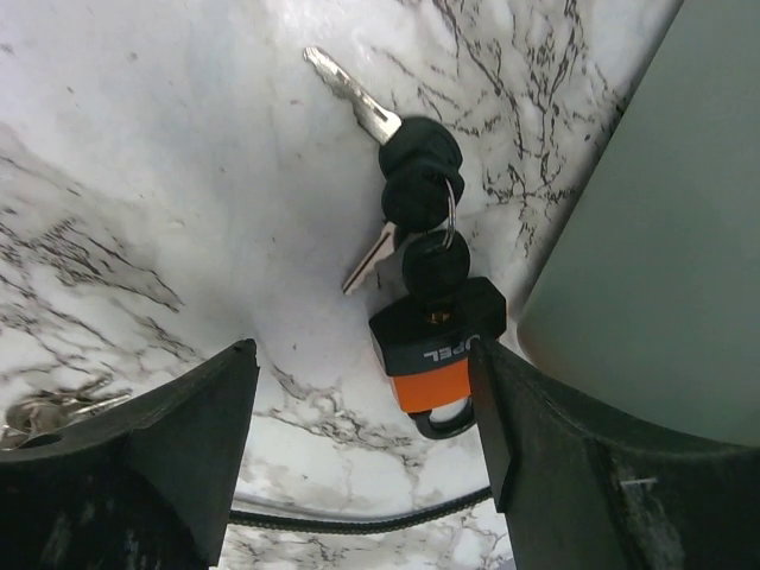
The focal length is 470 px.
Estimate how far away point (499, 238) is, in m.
0.167
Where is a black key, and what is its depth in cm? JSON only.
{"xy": [434, 270], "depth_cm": 14.7}
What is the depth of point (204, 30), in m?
0.108
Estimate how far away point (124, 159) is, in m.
0.117
